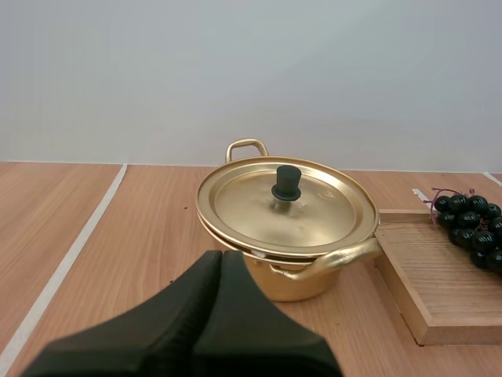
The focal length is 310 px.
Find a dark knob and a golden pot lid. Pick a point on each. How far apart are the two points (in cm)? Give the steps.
Dark knob: pixel (286, 190), depth ≈ 27.8 cm
Golden pot lid: pixel (248, 203), depth ≈ 27.8 cm
Difference across the image ≈ 3.7 cm
Depth difference = 27.8 - 27.8 = 0.0 cm
Straight-line distance = √(difference across the image² + depth difference²) = √(3.7² + 0.0²) = 3.7 cm
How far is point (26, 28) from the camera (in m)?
0.38
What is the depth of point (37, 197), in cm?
38.9
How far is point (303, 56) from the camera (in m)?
0.41
